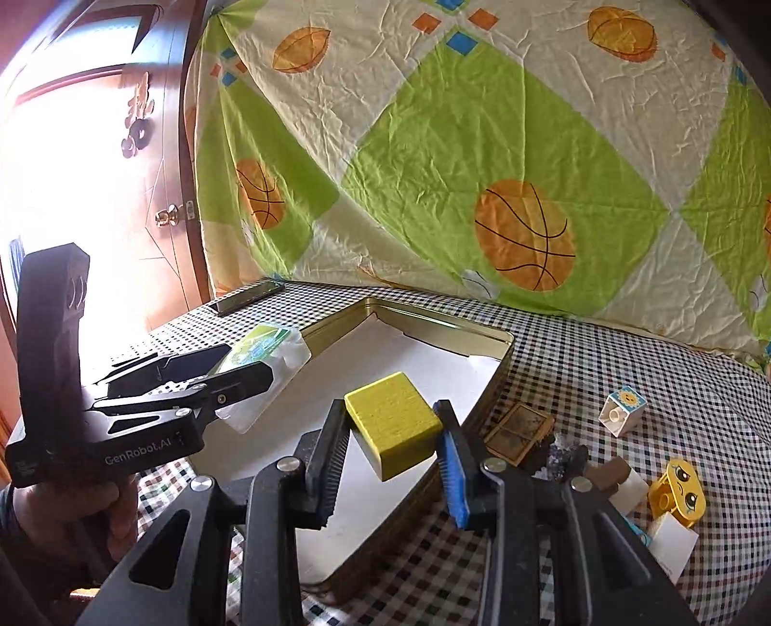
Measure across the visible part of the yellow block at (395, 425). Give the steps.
True span ≈ 3.4 cm
Edges: (372, 382), (416, 463)
Span in the image = √((416 − 372)² + (463 − 382)²) = 92 px
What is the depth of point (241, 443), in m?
0.22
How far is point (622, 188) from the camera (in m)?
0.28
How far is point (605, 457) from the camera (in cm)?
19.0
